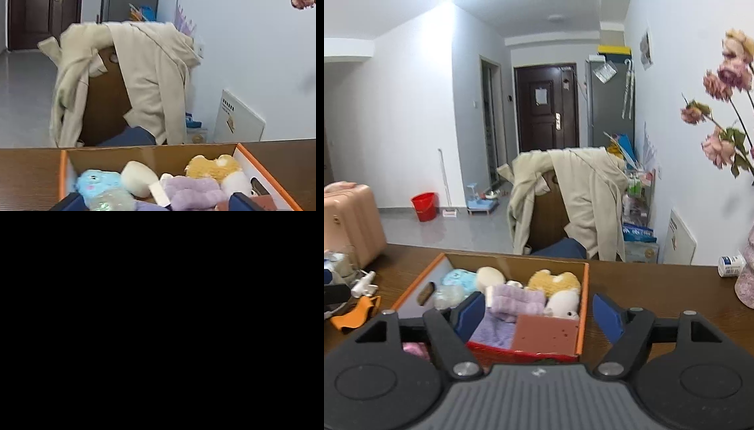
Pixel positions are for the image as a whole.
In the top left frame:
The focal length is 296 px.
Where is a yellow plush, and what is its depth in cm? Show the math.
Location: (212, 166)
Endpoints: (184, 169), (241, 169)
Apparent span = 241 − 184 = 57 px
Real span ≈ 10.0 cm
Depth = focal length × real span / apparent span = 296 × 10.0 / 57 = 51.9 cm
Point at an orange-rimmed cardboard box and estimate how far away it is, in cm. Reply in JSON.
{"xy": [268, 179], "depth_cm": 45.4}
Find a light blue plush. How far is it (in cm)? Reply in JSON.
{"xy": [95, 183], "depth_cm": 44.4}
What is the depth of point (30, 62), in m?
3.665
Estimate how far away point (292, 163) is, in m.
0.638
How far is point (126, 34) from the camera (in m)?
1.040
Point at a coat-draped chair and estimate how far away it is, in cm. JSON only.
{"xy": [127, 82], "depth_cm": 106.9}
